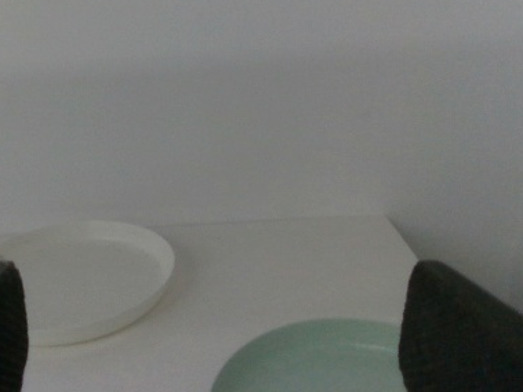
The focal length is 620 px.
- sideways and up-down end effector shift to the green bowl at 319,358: Right: 9.1cm and down: 22.9cm
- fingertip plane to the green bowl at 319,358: 26.8cm
